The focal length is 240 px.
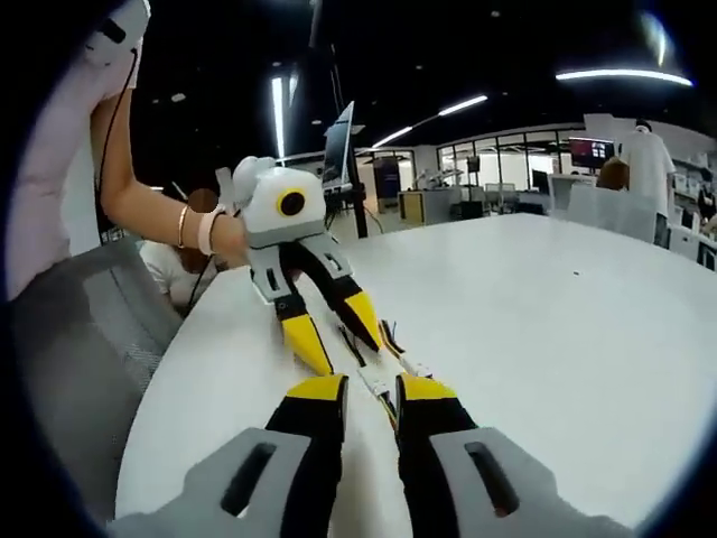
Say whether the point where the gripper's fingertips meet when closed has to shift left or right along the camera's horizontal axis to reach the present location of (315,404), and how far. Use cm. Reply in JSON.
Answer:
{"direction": "left", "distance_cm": 3.1}

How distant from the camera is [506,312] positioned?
0.22 m

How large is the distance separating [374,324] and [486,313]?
0.13 m

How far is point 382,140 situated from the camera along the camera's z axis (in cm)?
508.2

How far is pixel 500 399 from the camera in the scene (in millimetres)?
126

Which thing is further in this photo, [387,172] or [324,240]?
[387,172]

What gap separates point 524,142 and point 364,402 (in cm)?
601.7

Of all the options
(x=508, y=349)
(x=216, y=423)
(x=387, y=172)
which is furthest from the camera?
(x=387, y=172)

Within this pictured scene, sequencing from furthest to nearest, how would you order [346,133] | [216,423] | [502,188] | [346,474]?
1. [502,188]
2. [346,133]
3. [216,423]
4. [346,474]

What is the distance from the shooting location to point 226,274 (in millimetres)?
512

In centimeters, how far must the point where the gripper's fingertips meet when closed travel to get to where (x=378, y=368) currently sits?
5.7

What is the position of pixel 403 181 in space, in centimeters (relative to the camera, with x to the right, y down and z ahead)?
(90.7, -226.6, 544.0)

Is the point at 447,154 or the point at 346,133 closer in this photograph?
the point at 346,133

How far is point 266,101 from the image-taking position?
267.6 centimetres

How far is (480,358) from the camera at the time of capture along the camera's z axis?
0.17m

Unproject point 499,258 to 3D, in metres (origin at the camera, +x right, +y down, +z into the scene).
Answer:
(0.241, -0.028, 0.384)

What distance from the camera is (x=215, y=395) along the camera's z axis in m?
0.15

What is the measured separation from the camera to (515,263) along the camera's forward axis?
0.35 meters

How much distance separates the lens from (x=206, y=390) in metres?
0.16

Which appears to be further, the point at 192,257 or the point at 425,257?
the point at 192,257

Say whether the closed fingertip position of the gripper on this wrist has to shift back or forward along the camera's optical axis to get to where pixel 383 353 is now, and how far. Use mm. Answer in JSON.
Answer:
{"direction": "forward", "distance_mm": 70}

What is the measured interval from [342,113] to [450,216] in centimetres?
466.2

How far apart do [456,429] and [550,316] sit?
21.7cm

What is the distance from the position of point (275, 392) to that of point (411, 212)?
16.570 ft

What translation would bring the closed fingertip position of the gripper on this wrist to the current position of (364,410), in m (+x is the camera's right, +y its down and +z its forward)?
(-0.013, 0.038, 0.014)

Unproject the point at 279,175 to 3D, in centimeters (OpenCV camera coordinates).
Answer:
(-7.5, -8.4, 18.1)

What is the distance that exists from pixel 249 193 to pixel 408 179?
5829 millimetres
